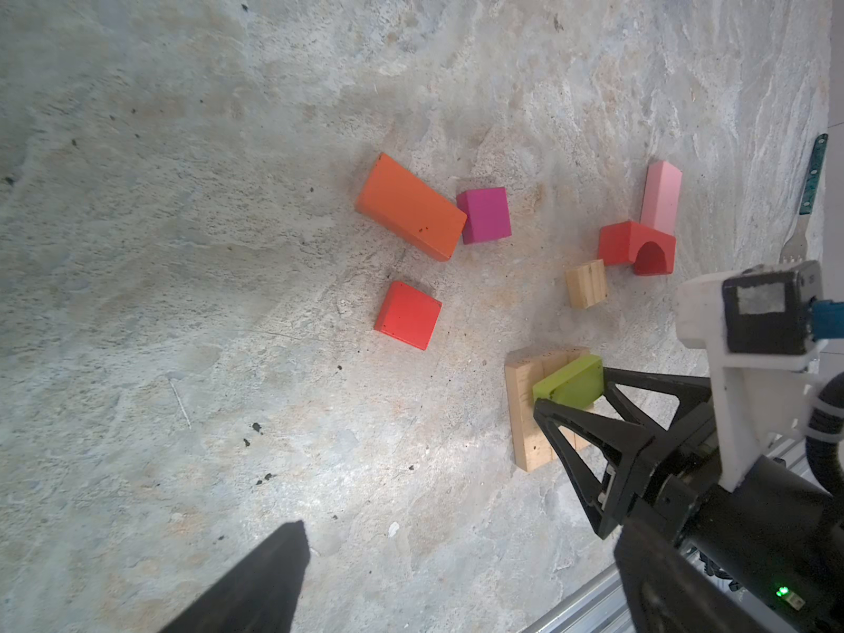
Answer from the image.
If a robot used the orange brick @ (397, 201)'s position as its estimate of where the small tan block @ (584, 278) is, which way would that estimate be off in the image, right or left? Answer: left
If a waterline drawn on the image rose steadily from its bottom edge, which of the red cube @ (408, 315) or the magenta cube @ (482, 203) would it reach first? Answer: the red cube
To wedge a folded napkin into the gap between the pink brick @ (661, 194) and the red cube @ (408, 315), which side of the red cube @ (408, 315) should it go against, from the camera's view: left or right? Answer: right
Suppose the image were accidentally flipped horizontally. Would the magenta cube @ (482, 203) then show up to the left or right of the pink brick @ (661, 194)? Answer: right
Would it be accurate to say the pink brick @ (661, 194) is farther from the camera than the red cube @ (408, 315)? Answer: yes
